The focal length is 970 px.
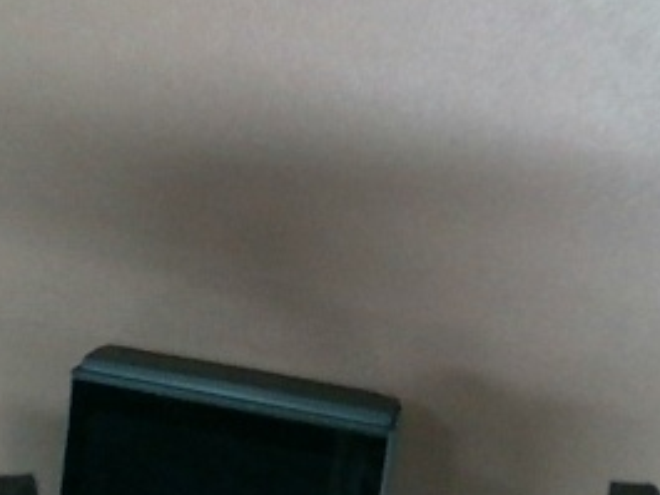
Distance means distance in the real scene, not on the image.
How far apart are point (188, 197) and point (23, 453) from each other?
0.08 metres

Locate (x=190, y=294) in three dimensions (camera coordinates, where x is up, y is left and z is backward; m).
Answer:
(-0.011, 0.032, -0.229)

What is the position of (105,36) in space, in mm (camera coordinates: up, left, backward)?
(49, 52, -223)

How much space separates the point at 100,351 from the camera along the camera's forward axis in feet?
0.75

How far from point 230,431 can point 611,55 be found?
11.6cm

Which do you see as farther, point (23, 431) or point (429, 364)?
point (23, 431)

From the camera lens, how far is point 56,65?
0.23m

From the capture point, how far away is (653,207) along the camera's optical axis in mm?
207

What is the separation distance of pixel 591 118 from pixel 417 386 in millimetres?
72

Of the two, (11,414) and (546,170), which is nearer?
(546,170)

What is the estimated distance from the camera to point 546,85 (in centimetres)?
20.7

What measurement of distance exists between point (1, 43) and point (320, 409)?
0.370ft

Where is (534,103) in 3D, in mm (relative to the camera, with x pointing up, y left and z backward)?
(32, -45, -208)

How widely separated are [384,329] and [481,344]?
0.02 meters

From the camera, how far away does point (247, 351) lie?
9.00 inches

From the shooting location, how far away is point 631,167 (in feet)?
0.68

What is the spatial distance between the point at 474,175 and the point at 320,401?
0.06m

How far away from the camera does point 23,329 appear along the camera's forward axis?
9.35 inches

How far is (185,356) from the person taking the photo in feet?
0.76

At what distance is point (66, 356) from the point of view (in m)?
0.24

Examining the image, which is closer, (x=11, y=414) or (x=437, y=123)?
(x=437, y=123)
